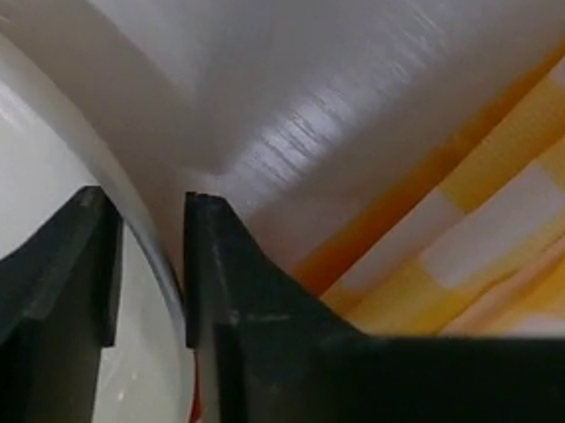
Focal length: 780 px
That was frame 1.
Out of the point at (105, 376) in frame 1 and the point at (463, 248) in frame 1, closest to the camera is the point at (463, 248) in frame 1.
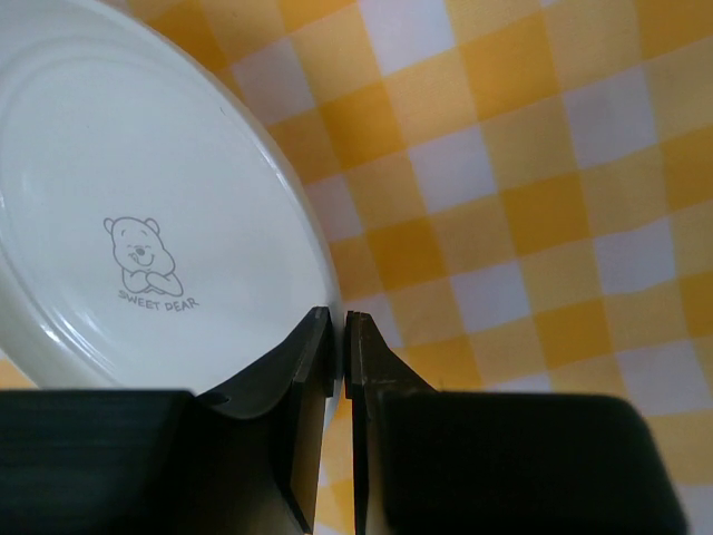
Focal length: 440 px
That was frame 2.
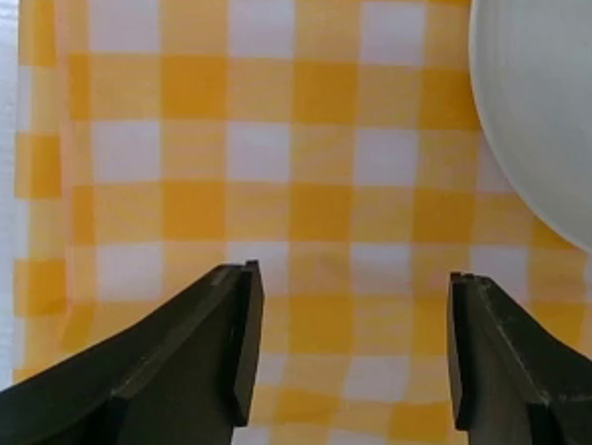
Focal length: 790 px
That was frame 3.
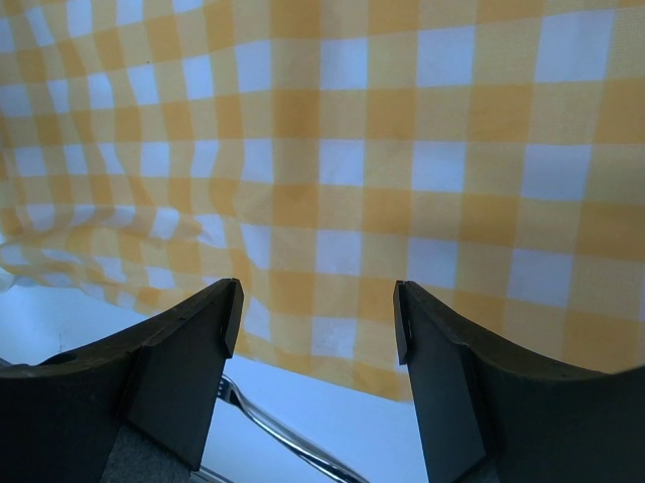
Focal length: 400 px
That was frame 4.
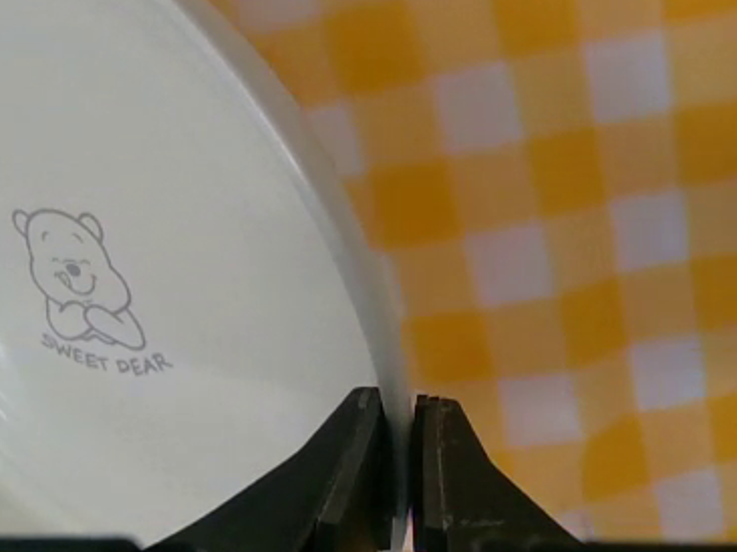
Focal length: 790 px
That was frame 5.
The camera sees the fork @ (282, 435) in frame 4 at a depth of 31.6 cm.
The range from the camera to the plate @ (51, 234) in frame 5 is 18.2 cm.
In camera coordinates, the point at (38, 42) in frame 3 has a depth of 29.6 cm.
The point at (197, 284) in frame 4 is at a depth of 29.3 cm.
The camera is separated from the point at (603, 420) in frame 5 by 27.1 cm.
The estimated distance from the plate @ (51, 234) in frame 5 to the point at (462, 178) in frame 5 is 12.9 cm.
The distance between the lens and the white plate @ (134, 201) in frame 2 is 16.4 cm.
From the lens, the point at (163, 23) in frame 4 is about 24.7 cm away.
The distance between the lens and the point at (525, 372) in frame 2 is 17.1 cm.
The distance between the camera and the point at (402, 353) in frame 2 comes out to 17.9 cm.
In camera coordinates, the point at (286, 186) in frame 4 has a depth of 23.1 cm.
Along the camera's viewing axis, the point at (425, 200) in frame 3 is 32.8 cm out.
